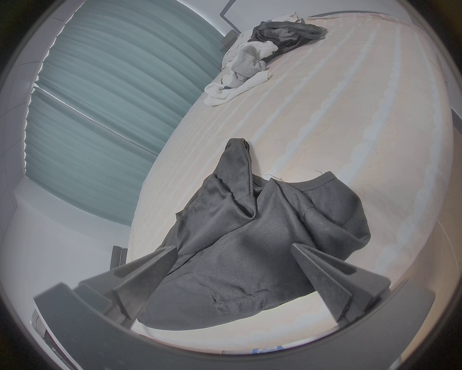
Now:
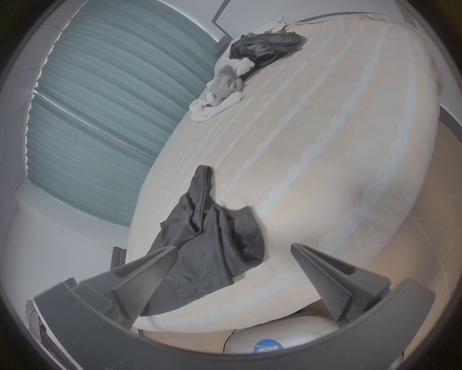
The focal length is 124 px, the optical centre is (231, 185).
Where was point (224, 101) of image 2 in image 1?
[248, 80]
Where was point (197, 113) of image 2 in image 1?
[213, 96]
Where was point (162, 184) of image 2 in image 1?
[171, 174]
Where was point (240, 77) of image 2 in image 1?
[262, 60]
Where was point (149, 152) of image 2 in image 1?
[151, 147]
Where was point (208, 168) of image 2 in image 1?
[244, 141]
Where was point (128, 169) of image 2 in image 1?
[130, 165]
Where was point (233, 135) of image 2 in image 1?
[271, 107]
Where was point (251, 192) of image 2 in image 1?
[322, 159]
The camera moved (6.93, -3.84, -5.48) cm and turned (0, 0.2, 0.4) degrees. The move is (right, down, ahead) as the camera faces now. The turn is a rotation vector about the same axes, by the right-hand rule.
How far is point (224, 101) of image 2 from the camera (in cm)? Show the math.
Match in image 1: (248, 80)
Lens distortion: too large to triangulate
Estimated depth ≈ 35.5 cm
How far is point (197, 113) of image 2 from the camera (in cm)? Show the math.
Match in image 1: (213, 96)
Lens distortion: too large to triangulate
Estimated depth ≈ 44.3 cm
